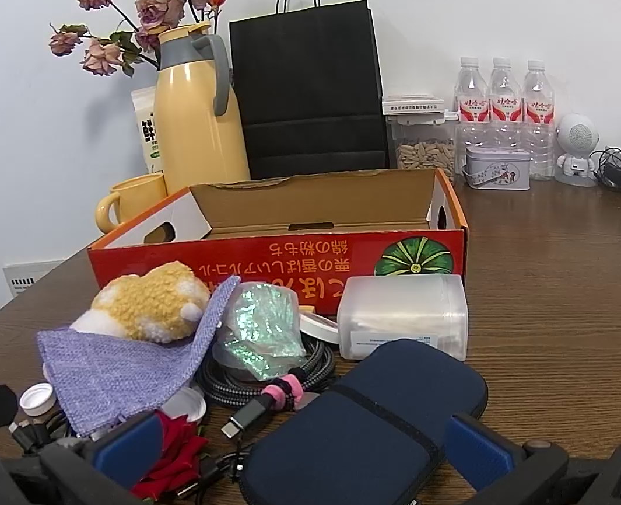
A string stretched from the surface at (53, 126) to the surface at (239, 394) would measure 1046 millimeters.
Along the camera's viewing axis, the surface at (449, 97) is 755 millimeters out.
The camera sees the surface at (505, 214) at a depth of 547 millimeters.
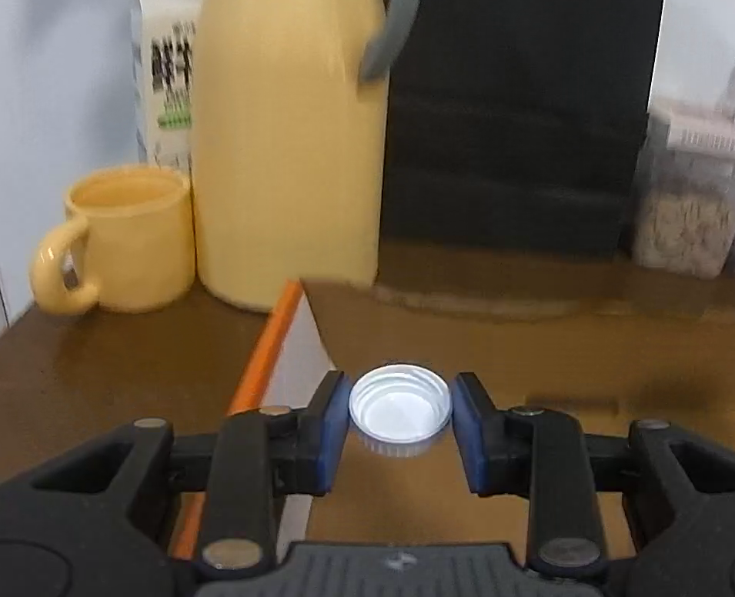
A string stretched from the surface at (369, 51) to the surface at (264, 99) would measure 69 millimeters.
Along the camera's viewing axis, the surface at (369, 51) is 316 millimeters out.
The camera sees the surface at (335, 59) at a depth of 323 millimeters.
